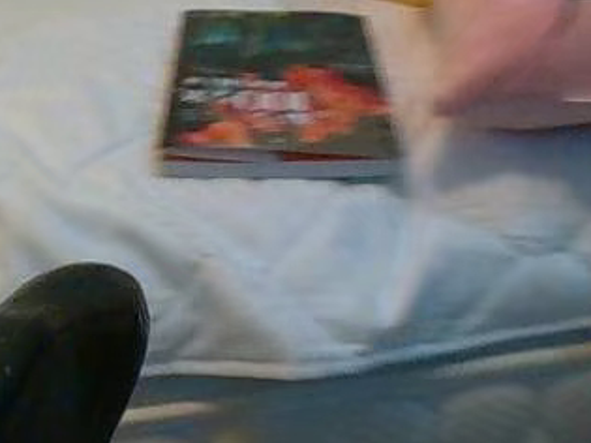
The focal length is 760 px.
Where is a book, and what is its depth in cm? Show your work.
Location: (278, 96)
Endpoints: (169, 93), (385, 93)
Span in pixels = 385 - 169 = 216 px
Actual span ≈ 13.9 cm
Depth = focal length * actual span / span in pixels = 760 * 13.9 / 216 = 48.9 cm
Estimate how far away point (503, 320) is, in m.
0.45
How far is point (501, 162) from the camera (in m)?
0.47
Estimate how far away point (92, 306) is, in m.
0.09
